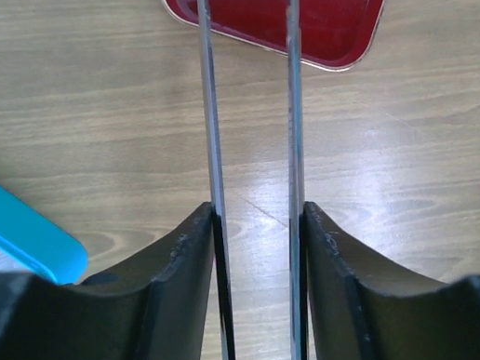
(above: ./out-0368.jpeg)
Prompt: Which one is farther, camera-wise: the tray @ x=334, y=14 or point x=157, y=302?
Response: The tray @ x=334, y=14

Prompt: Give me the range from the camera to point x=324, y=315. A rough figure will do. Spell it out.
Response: Ten centimetres

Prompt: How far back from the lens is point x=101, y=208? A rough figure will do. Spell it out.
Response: Thirty-two centimetres

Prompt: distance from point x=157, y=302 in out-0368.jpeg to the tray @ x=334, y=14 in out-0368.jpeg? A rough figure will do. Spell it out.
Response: Twenty-seven centimetres

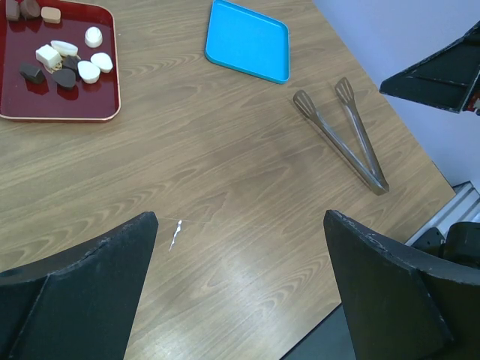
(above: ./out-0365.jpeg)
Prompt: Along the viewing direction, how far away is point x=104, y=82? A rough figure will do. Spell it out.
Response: Forty-eight centimetres

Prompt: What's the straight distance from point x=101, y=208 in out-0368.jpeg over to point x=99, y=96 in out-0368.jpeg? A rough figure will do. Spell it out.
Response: Nine centimetres

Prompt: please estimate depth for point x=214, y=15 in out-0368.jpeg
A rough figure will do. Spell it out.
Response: Twenty-eight centimetres

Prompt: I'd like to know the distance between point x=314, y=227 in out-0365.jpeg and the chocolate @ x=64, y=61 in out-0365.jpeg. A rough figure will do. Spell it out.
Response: Forty-nine centimetres

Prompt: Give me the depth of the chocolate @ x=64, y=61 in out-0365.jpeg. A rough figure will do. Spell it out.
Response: Forty-six centimetres

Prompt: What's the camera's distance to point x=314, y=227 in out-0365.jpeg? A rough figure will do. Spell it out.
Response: Fifty-one centimetres

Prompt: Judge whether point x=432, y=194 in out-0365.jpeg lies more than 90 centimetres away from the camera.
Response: No

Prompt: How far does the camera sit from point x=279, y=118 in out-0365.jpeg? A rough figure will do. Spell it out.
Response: Fifty-eight centimetres

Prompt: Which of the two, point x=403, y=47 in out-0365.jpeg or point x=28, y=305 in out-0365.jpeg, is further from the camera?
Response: Point x=403, y=47 in out-0365.jpeg

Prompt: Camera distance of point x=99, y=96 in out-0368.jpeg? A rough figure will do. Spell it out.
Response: Thirty centimetres

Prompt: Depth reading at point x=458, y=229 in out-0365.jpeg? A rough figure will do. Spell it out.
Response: Forty-seven centimetres

